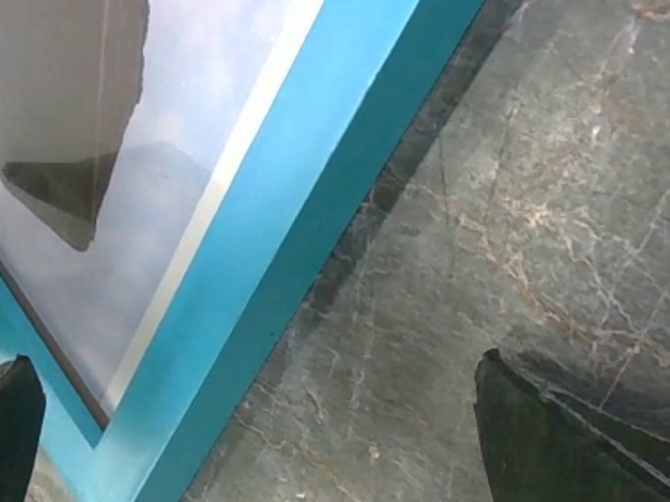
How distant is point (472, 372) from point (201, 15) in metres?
0.11

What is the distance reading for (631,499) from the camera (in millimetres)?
89

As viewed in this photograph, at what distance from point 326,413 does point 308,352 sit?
0.01 meters

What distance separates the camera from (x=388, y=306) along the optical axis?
0.558 feet

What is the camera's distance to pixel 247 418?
0.20 m

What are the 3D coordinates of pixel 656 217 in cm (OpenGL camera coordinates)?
(5.4, 0.6, -13.7)

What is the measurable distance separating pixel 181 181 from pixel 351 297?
0.181 feet

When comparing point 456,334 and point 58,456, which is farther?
point 58,456

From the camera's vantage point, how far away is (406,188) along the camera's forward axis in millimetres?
167

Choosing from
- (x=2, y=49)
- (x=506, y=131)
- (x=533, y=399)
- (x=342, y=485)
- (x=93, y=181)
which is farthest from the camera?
(x=2, y=49)

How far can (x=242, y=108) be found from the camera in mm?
182

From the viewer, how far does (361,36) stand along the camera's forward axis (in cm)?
15.0

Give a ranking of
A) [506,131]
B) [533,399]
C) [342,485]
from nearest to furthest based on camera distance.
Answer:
[533,399], [506,131], [342,485]

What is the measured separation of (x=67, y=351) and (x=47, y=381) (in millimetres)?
11

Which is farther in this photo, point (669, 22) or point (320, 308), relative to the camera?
point (320, 308)

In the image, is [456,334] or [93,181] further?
[93,181]

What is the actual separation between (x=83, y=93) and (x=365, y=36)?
0.11 metres

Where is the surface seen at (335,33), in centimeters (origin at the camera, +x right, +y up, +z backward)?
(0.0, 4.2, -15.4)

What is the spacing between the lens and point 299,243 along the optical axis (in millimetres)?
168

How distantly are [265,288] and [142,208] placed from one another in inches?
2.11

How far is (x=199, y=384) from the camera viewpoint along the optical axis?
18.2 centimetres

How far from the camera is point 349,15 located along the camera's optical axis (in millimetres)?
151

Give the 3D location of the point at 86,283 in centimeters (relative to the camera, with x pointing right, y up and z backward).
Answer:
(-7.3, -0.9, -22.2)
